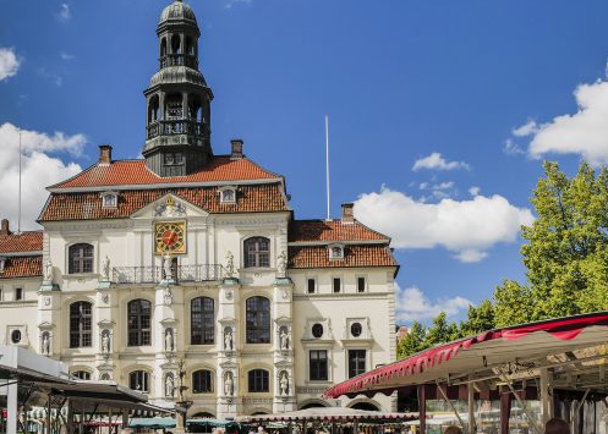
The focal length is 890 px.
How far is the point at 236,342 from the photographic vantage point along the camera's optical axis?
5266 centimetres

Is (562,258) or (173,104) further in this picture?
(173,104)

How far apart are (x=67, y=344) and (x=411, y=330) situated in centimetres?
2591

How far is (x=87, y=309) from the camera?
54795 millimetres

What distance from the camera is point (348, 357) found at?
5405cm

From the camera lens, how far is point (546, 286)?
1552 inches

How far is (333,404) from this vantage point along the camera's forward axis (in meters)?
43.3

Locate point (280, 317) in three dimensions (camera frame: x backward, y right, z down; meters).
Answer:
(-53.23, -1.40, 6.01)

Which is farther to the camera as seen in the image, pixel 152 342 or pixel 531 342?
pixel 152 342

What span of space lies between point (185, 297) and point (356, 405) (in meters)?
13.2

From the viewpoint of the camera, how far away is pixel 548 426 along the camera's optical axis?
8.08 meters

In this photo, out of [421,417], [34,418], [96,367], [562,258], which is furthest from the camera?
[96,367]

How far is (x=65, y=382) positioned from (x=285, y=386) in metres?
39.1

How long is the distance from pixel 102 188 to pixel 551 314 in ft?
100

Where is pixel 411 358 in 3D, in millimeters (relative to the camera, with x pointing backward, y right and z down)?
(-10739, 1281, 1704)

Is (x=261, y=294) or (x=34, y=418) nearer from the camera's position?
(x=34, y=418)

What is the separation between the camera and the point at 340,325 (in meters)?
54.7

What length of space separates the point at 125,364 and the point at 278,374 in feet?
30.5

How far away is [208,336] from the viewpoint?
175ft

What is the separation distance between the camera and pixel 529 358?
10633mm

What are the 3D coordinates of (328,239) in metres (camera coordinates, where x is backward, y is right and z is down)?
(-56.86, 1.50, 1.43)

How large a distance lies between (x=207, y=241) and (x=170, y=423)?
816 inches

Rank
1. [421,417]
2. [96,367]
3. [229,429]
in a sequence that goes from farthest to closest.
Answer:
1. [96,367]
2. [229,429]
3. [421,417]
